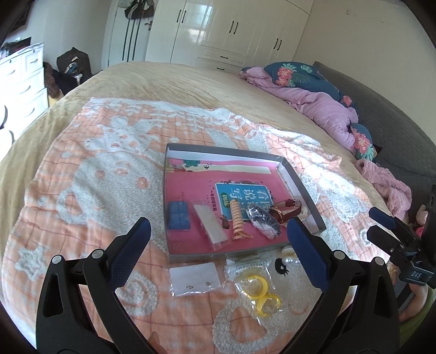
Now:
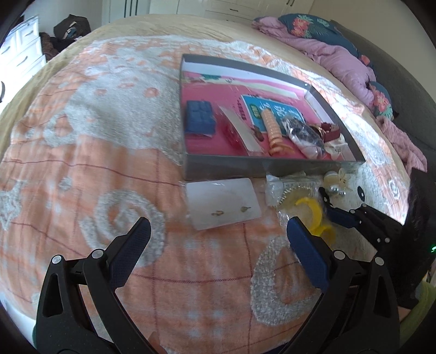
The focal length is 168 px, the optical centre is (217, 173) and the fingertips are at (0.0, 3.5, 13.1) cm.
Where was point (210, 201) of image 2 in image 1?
[185, 279]
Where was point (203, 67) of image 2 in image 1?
[185, 153]
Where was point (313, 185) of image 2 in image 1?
[263, 264]
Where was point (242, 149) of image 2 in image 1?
[209, 243]
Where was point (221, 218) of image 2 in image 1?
[192, 290]
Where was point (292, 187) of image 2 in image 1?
[244, 268]
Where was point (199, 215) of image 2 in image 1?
[178, 287]
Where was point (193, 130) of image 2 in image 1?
[174, 228]
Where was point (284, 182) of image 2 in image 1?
[238, 265]
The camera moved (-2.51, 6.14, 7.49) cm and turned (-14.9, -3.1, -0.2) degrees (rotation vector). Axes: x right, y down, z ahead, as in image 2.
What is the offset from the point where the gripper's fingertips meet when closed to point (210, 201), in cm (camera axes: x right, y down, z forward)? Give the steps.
Match in image 1: (185, 279)
Lens distortion: too large to triangulate
Estimated depth ≈ 13.5 cm
Right of the camera = (x - centre x) * depth / focal length = (210 - 217) * 13.5 / 168 = -0.6 cm
Down from the camera = (y - centre y) * depth / focal length = (201 - 173) * 13.5 / 168 = 2.2 cm
From the fingertips = (right, down, depth) - fingertips = (-0.6, 2.2, 13.5) - (0.0, 3.5, 13.1) = (-0.6, -1.3, 0.4) cm
Between the fingers? maybe
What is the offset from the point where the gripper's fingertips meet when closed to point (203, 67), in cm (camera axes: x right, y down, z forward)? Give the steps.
Match in image 1: (185, 153)
Lens distortion: too large to triangulate
Estimated depth ≈ 26.2 cm
Right of the camera ≈ -2.6 cm
Down from the camera ≈ -19.5 cm
From the fingertips = (right, down, depth) - fingertips = (-2.6, -19.5, 26.2) - (0.0, 3.5, 13.1) = (-2.6, -23.0, 13.1) cm
Between the fingers? no
